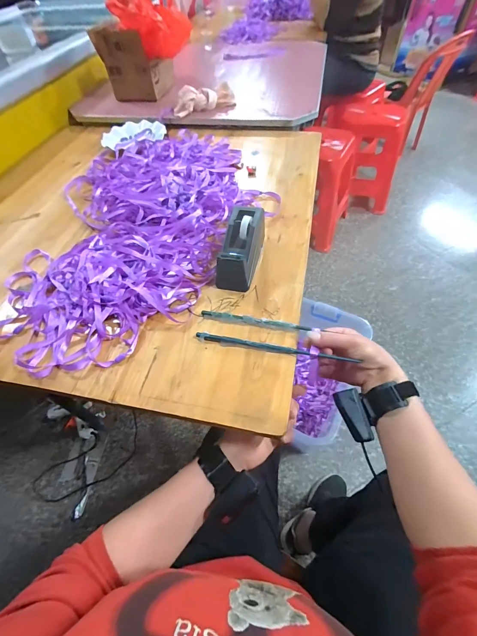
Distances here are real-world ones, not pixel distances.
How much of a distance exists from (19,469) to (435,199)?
246.7 cm

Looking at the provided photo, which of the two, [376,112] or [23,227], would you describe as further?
[376,112]

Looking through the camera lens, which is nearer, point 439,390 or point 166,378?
point 166,378

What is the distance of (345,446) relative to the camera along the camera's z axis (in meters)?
1.000

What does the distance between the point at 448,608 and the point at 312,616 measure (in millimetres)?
118

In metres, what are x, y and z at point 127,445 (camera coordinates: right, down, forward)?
(-0.400, 0.459, 1.054)

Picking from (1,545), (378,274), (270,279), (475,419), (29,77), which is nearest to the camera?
(270,279)

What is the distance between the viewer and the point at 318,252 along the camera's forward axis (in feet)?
5.138

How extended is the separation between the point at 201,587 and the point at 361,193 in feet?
6.790

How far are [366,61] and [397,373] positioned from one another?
1.897m

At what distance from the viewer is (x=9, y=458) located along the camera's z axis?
1089 mm

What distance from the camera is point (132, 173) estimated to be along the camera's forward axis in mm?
700

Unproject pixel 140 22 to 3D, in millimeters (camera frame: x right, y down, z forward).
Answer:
(-277, -830, 821)

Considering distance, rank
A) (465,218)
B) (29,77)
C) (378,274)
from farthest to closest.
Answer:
(465,218)
(378,274)
(29,77)

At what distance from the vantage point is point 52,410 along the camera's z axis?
108.6 cm

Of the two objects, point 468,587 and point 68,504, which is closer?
point 468,587

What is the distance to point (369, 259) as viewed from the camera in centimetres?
153.0

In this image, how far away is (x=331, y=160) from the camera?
4.318 ft

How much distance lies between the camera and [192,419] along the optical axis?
38.4cm

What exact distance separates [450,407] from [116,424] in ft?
4.037

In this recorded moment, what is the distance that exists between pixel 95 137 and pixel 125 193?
18.75 inches

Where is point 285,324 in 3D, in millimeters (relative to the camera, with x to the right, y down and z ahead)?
(71, 9, 444)

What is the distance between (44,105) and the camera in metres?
0.918
